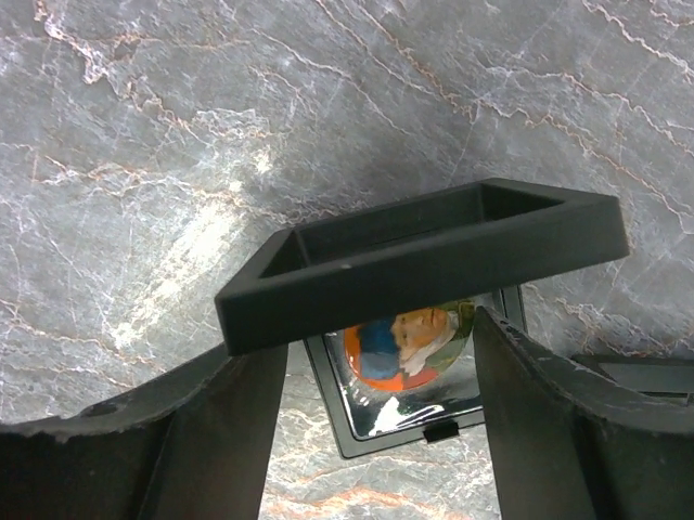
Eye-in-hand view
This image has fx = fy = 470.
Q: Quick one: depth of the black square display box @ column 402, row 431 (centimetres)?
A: About 15.2 centimetres.
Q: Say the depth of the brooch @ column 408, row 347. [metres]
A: About 0.136 metres.
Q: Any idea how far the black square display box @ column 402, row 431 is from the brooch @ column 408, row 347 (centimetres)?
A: About 3.5 centimetres.
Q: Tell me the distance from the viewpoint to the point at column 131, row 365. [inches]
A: About 6.2 inches.
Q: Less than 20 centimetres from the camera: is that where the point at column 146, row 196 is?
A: Yes.
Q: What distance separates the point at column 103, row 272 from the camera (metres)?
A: About 0.151 metres.
